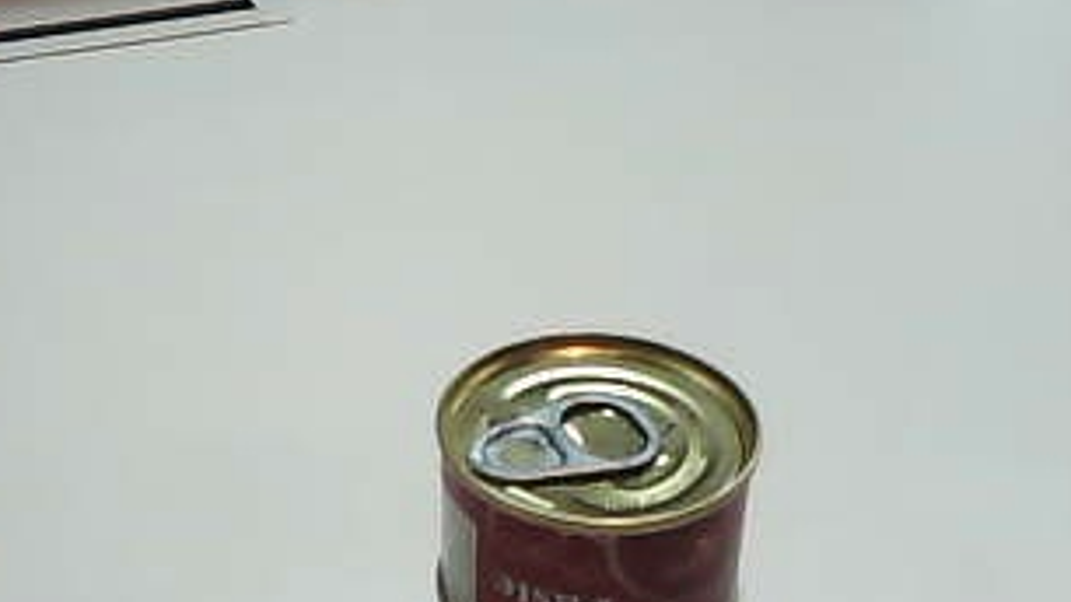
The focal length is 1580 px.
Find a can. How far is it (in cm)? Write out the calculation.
Pixel: (596, 449)
Opposite edges: (446, 507), (743, 507)
Apparent size = 743 − 446 = 297 px
Physical size ≈ 4.8 cm
Depth = focal length × physical size / apparent size = 1580 × 4.8 / 297 = 25.5 cm
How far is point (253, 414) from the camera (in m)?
0.40
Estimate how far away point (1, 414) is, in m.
0.40
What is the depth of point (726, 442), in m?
0.26
